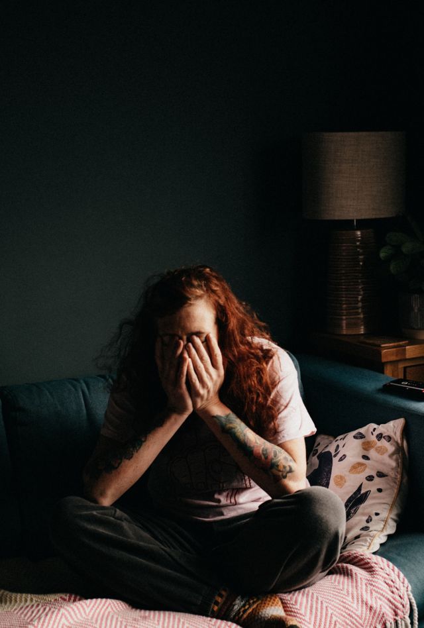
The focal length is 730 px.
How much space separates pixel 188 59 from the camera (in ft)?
7.96

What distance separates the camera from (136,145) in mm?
2367

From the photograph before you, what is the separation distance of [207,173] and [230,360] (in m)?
0.94

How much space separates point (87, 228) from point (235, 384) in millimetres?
834

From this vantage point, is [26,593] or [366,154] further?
[366,154]

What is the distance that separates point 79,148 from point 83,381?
731mm

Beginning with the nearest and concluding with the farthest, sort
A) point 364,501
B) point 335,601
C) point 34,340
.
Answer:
1. point 335,601
2. point 364,501
3. point 34,340

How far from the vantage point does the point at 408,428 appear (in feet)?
6.53

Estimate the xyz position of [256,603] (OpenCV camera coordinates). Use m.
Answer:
(0.10, 0.62, 1.57)

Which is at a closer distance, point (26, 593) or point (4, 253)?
point (26, 593)

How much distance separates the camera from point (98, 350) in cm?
238

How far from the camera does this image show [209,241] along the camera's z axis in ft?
8.37

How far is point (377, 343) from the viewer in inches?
95.3

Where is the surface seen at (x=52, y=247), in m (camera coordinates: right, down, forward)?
(-0.49, -0.21, 2.27)

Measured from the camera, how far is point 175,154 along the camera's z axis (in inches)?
96.1

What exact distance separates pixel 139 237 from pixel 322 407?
0.81 metres

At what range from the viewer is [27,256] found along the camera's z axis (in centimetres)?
223

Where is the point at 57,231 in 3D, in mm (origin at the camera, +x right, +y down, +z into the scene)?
(-481, -256, 2273)

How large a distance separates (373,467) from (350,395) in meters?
0.29

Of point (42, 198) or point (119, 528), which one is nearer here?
point (119, 528)

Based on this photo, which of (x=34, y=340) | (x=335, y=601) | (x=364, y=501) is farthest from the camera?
(x=34, y=340)

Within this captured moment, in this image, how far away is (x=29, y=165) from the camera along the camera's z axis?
2201 millimetres

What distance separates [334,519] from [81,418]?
2.59 ft
